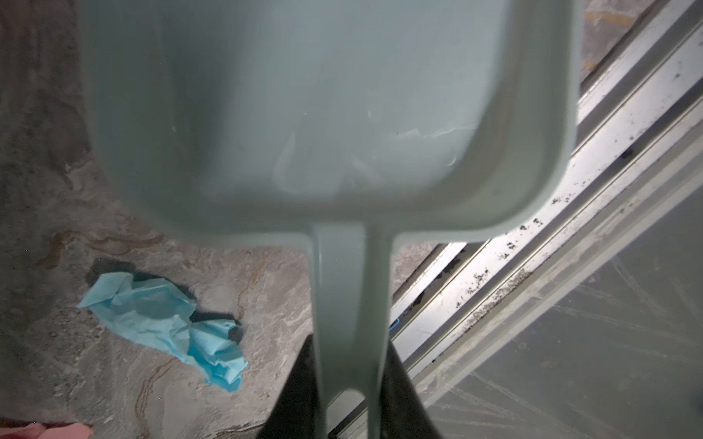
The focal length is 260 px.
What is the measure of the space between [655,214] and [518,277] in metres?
0.07

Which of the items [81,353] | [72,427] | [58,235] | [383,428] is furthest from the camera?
[72,427]

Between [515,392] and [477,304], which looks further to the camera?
[515,392]

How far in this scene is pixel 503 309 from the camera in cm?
16.7

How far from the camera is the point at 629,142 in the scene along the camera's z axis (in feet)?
0.40

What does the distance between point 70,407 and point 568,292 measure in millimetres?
347

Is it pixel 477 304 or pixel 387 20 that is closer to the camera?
pixel 387 20

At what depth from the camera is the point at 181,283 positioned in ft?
0.48

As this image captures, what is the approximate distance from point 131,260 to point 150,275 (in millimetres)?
12

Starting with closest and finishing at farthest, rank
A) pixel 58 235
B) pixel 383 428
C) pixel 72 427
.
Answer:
pixel 383 428 < pixel 58 235 < pixel 72 427

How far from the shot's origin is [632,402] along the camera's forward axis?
0.763ft

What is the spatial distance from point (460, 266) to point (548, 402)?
16.9cm

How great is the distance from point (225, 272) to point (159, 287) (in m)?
0.03

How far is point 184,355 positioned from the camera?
0.14 m

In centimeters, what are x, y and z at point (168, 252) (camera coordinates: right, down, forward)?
(-9.5, 1.6, 13.5)

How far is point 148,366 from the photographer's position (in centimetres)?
17.7

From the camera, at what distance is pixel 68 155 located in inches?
4.23

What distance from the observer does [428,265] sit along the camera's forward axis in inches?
5.93

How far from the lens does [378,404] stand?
6.7cm

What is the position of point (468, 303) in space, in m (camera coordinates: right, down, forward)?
(0.074, 0.049, 0.168)

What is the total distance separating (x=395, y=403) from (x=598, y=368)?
9.41 inches

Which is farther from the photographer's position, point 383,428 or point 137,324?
point 137,324

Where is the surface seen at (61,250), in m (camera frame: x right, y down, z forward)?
(-0.146, 0.014, 0.130)
